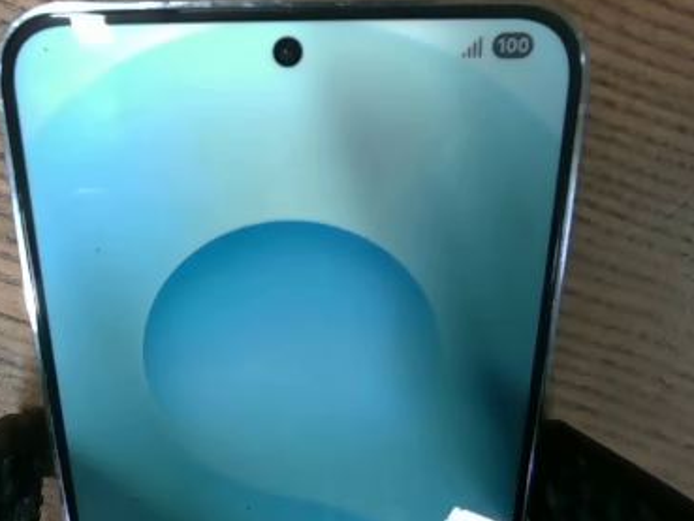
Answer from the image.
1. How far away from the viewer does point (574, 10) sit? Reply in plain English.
It's 7.9 centimeters away.
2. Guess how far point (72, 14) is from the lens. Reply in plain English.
It's roughly 6.9 centimeters from the lens.
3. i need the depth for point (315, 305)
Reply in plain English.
Its depth is about 8.0 centimeters.
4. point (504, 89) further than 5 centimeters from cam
Yep
